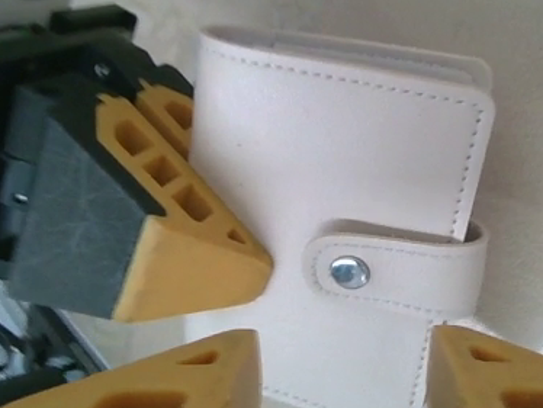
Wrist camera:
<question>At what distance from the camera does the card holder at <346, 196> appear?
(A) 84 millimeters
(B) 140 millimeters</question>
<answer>(B)</answer>
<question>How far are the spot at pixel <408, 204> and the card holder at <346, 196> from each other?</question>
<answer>16 millimeters</answer>
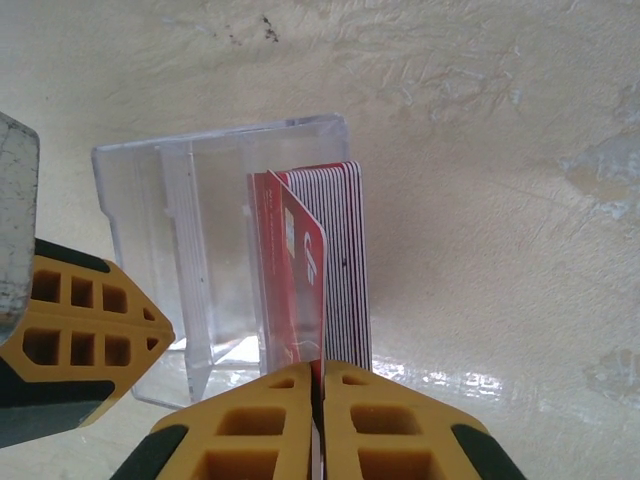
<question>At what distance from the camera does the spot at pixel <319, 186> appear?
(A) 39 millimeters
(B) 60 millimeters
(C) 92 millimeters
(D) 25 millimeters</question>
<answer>(C)</answer>
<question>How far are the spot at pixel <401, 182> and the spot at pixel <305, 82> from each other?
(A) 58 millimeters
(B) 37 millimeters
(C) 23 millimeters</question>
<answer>(A)</answer>
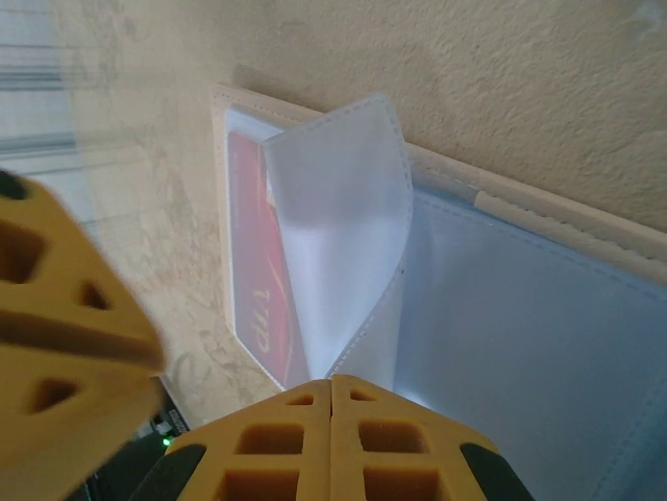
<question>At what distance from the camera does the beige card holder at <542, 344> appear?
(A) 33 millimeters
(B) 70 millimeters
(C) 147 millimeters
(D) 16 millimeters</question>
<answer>(B)</answer>
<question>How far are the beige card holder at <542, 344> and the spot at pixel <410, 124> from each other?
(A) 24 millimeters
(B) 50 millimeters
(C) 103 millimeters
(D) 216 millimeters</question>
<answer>(B)</answer>
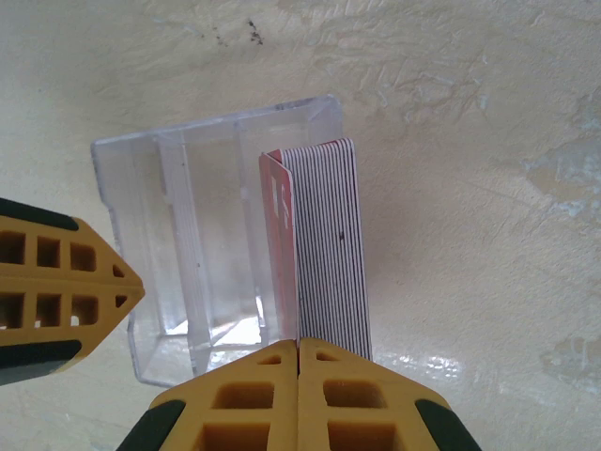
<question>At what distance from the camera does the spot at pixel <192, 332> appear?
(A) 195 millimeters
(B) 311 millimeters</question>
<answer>(A)</answer>
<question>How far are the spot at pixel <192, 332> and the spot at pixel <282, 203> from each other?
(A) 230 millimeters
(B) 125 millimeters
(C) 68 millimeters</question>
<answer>(B)</answer>
